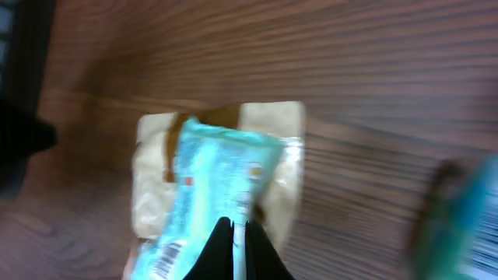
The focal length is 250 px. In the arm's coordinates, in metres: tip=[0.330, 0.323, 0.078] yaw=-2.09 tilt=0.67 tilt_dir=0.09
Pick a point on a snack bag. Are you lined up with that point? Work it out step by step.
Snack bag: at (227, 159)
Going straight down, the gripper lands at: (299, 202)
Error right in the image ≈ -0.032 m
Error up in the image ≈ 0.029 m
Image right, in the arm's axes = (cos(yaw), sin(yaw)) = (cos(-2.09), sin(-2.09)) = (-0.496, -0.868)
Image up, in the arm's axes = (-sin(yaw), cos(yaw)) = (0.868, -0.496)
Move = error right × image right + error up × image up = -0.032 × (-0.496, -0.868) + 0.029 × (0.868, -0.496) = (0.041, 0.013) m
Target = tip + move = (0.330, 0.323) + (0.041, 0.013) = (0.371, 0.336) m
Length of the move = √(0.041² + 0.013²) = 0.043 m
Lined up (within 0.02 m)? 0.043 ≥ 0.02, so no
